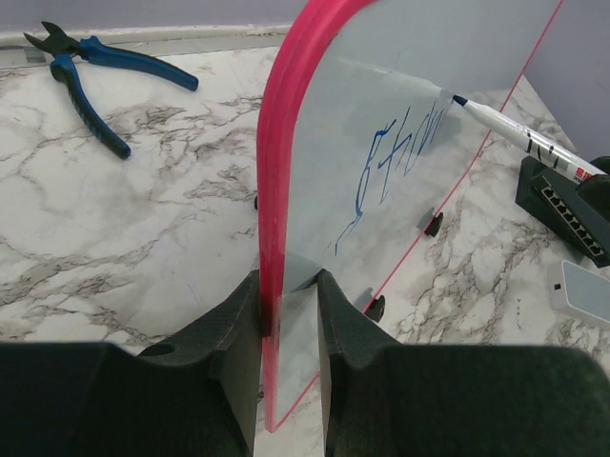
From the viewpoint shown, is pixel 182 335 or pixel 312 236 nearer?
pixel 182 335

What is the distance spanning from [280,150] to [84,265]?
10.86 inches

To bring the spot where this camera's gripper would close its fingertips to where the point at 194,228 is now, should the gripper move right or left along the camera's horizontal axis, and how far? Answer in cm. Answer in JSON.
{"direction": "left", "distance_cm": 9.7}

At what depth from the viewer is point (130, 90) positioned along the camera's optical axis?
0.370 meters

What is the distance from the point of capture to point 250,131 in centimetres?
41.0

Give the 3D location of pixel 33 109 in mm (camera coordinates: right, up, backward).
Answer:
(-242, 110, -326)

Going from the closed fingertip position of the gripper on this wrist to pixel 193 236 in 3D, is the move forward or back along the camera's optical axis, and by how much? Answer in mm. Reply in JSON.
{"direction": "forward", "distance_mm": 190}

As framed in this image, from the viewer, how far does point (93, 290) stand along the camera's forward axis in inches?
11.44

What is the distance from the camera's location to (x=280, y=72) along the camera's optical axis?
0.250 ft

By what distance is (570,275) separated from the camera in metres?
0.505

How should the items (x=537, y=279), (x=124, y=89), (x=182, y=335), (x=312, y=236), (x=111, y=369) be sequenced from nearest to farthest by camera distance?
(x=111, y=369) < (x=182, y=335) < (x=312, y=236) < (x=124, y=89) < (x=537, y=279)

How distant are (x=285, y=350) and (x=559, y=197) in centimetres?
51.7

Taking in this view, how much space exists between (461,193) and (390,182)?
0.387 metres

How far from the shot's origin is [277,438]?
30.3 centimetres

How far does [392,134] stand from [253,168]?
0.273 metres

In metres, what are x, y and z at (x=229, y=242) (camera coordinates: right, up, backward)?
(-0.074, -0.009, -0.351)

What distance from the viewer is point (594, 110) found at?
2.209 ft

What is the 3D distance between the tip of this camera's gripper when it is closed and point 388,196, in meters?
0.064

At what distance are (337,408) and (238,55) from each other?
459mm

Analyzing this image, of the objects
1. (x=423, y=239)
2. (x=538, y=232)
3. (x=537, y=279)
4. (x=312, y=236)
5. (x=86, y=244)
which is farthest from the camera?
(x=538, y=232)

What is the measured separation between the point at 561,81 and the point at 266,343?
815 mm

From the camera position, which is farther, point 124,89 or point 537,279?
point 537,279

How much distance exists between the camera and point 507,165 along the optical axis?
581 millimetres

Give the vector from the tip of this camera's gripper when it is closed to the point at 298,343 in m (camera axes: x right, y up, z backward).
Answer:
(0.002, -0.032, -0.024)

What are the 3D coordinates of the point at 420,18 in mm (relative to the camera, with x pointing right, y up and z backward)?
(32, 62, -107)

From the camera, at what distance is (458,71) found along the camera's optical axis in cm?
16.5

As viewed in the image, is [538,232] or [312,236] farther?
[538,232]
